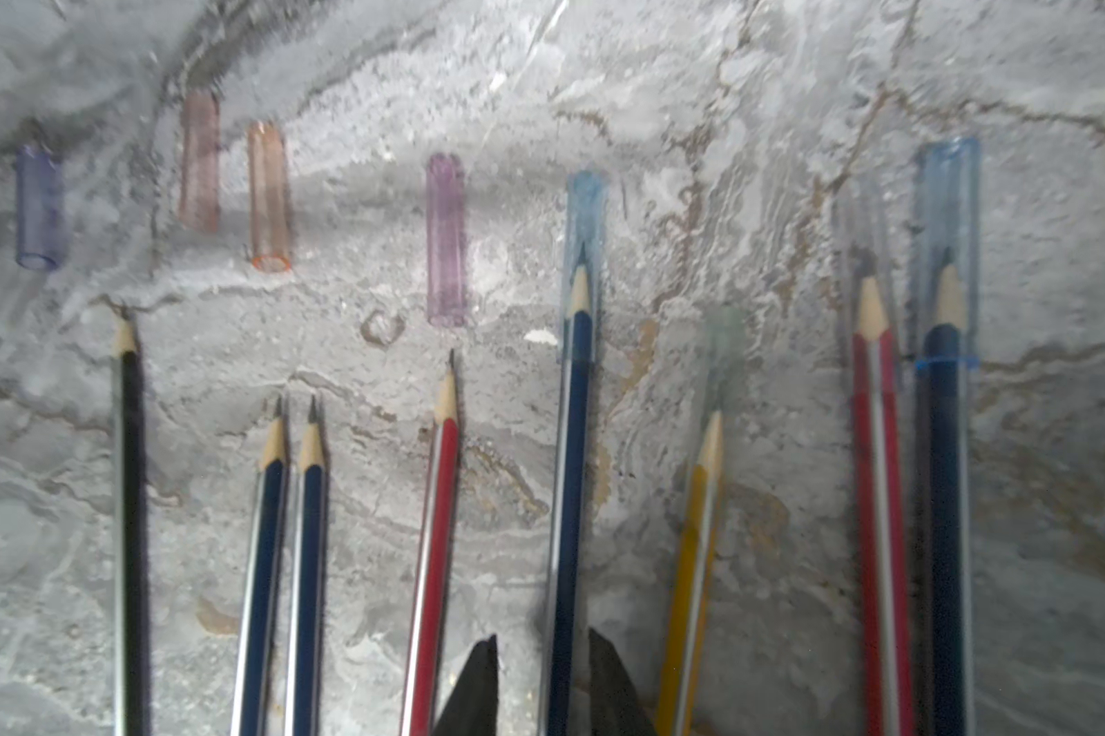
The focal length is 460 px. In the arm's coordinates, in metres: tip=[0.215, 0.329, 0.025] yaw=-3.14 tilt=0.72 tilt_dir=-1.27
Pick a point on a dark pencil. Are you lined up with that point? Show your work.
Dark pencil: pixel (571, 467)
Where the gripper would land if lowered vertically: (565, 652)
Offset right in the image ≈ 0.002 m
Offset up in the image ≈ 0.039 m
Image right, in the arm's axes = (cos(yaw), sin(yaw)) = (cos(-3.14), sin(-3.14)) = (-1.000, -0.002)
Image up, in the arm's axes = (-sin(yaw), cos(yaw)) = (0.002, -1.000)
Move = offset right × image right + offset up × image up = 0.002 × (-1.000, -0.002) + 0.039 × (0.002, -1.000) = (-0.002, -0.039) m
Target = tip + move = (0.215, 0.329) + (-0.002, -0.039) = (0.213, 0.290) m
Distance to move = √((-0.002)² + (-0.039)²) = 0.039 m
Lined up (within 0.02 m)? 0.039 ≥ 0.02, so no
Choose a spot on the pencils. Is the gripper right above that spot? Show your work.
Pencils: pixel (305, 609)
Where the gripper would land if lowered vertically: (565, 652)
Offset right in the image ≈ -0.072 m
Offset up in the image ≈ 0.005 m
Image right, in the arm's axes = (cos(yaw), sin(yaw)) = (cos(-3.14), sin(-3.14)) = (-1.000, -0.002)
Image up, in the arm's axes = (-sin(yaw), cos(yaw)) = (0.002, -1.000)
Move = offset right × image right + offset up × image up = -0.072 × (-1.000, -0.002) + 0.005 × (0.002, -1.000) = (0.072, -0.005) m
Target = tip + move = (0.215, 0.329) + (0.072, -0.005) = (0.287, 0.324) m
Distance to move = √(0.072² + (-0.005)²) = 0.072 m
Lined up (within 0.02 m)? 0.072 ≥ 0.02, so no
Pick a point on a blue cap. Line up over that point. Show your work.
Blue cap: pixel (585, 215)
Where the gripper would land if lowered vertically: (565, 652)
Offset right in the image ≈ 0.005 m
Offset up in the image ≈ 0.103 m
Image right, in the arm's axes = (cos(yaw), sin(yaw)) = (cos(-3.14), sin(-3.14)) = (-1.000, -0.002)
Image up, in the arm's axes = (-sin(yaw), cos(yaw)) = (0.002, -1.000)
Move = offset right × image right + offset up × image up = 0.005 × (-1.000, -0.002) + 0.103 × (0.002, -1.000) = (-0.005, -0.103) m
Target = tip + move = (0.215, 0.329) + (-0.005, -0.103) = (0.210, 0.226) m
Distance to move = √((-0.005)² + (-0.103)²) = 0.103 m
Lined up already (within 0.02 m)? 0.103 ≥ 0.02, so no
